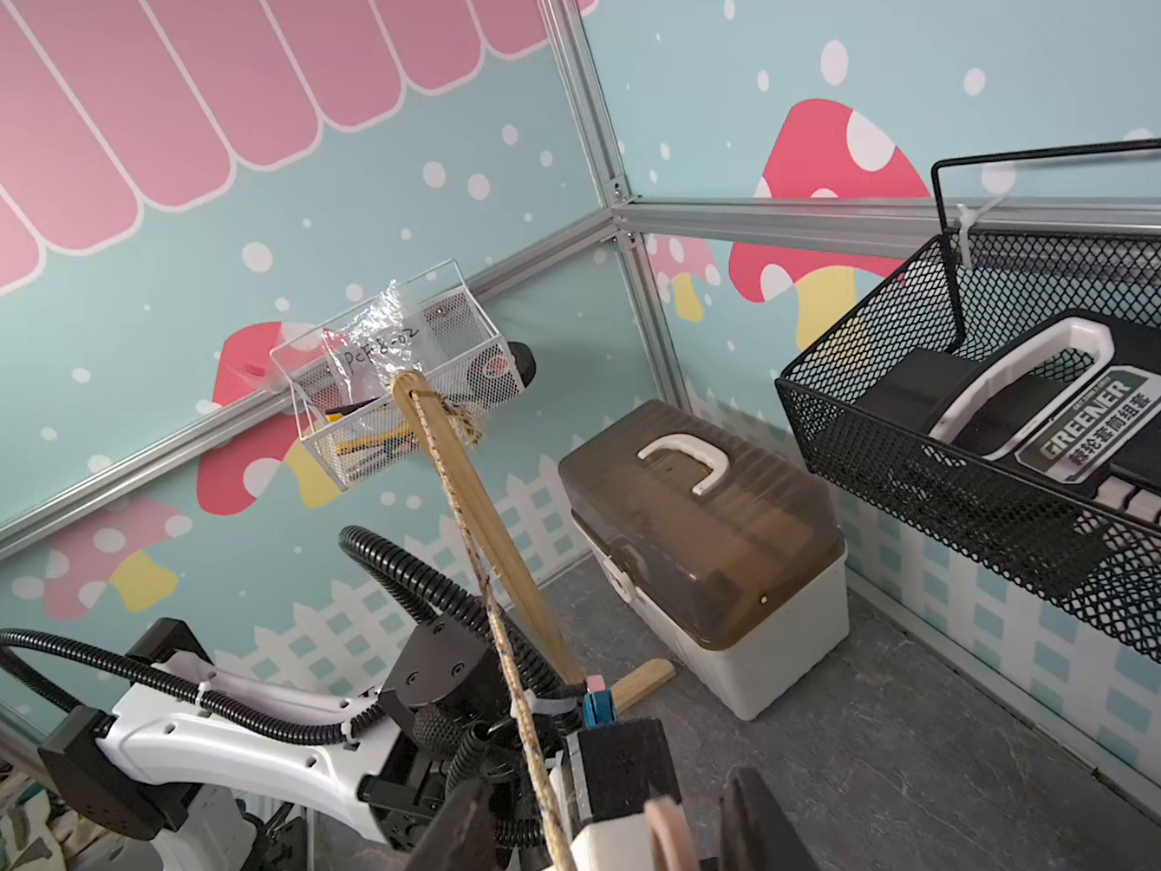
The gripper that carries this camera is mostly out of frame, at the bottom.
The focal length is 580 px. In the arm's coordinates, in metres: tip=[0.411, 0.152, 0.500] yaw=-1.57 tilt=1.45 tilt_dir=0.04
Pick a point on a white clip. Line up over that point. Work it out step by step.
White clip: at (968, 215)
Where the gripper would land: below the picture
Gap right in the picture ≈ 0.221 m
Gap up in the picture ≈ 0.342 m
Picture right, in the arm's axes = (cos(yaw), sin(yaw)) = (cos(-1.57), sin(-1.57)) = (0.001, -1.000)
Picture up, in the arm's axes = (-sin(yaw), cos(yaw)) = (1.000, 0.001)
Move = gap right × picture right + gap up × picture up = 0.221 × (0.001, -1.000) + 0.342 × (1.000, 0.001) = (0.342, -0.221) m
New position = tip + move = (0.411, 0.152) + (0.342, -0.221) = (0.753, -0.069) m
Distance to move = √(0.342² + (-0.221)²) = 0.407 m
Already lined up (within 0.02 m)? 0.407 ≥ 0.02, so no
